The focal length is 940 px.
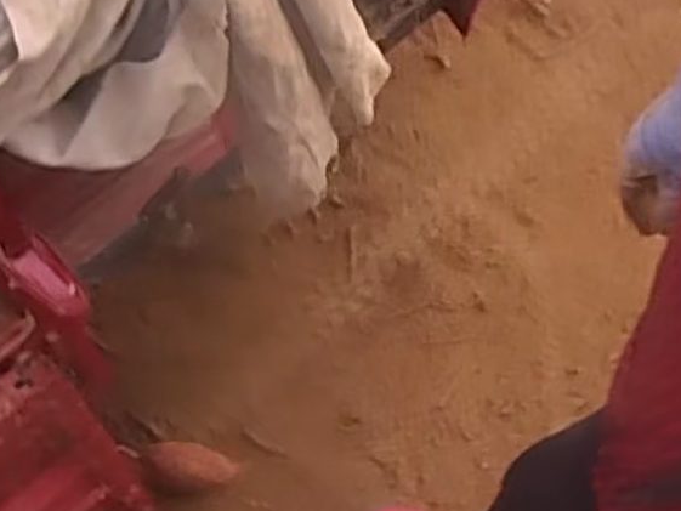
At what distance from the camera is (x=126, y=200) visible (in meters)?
1.219

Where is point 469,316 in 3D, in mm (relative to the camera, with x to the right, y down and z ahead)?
(209, 101, 1537)

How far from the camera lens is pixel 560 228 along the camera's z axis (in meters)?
1.612

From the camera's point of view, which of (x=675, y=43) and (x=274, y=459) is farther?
(x=675, y=43)

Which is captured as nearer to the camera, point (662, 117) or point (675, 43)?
point (662, 117)

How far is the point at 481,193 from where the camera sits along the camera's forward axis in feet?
5.456

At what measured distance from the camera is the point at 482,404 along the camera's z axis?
1456 mm

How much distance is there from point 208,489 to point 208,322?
1.045 feet

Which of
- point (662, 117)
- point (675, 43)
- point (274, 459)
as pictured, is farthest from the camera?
point (675, 43)

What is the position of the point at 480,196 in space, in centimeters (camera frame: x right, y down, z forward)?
(24.1, -10.0, 166.1)

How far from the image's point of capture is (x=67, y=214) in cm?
118.5

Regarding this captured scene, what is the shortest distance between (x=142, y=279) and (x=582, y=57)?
0.910 m

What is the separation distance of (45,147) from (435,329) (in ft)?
2.950

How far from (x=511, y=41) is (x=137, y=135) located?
3.994ft

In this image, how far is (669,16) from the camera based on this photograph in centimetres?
183.9

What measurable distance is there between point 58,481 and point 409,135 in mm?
982

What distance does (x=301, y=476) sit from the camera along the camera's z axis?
1.396m

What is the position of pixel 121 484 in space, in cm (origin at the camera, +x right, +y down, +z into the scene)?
(-25.3, 26.5, 106.6)

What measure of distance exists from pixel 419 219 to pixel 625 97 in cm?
45.3

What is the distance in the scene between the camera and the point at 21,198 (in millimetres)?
1147

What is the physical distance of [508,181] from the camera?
5.480 ft

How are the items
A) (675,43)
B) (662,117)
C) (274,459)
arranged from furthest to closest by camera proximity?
(675,43) > (274,459) > (662,117)
